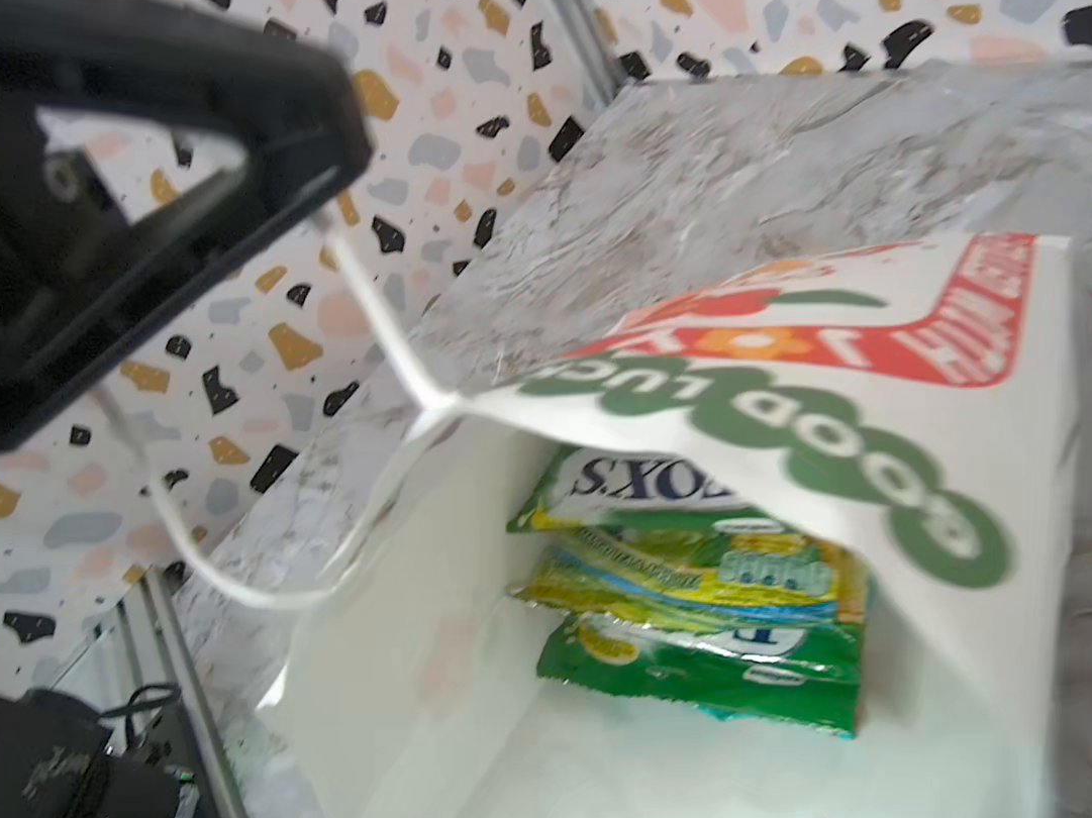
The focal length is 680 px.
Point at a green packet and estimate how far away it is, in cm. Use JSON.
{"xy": [746, 671], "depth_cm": 26.9}
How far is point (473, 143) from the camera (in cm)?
77.3
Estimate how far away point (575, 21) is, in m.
0.780
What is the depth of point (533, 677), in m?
0.321
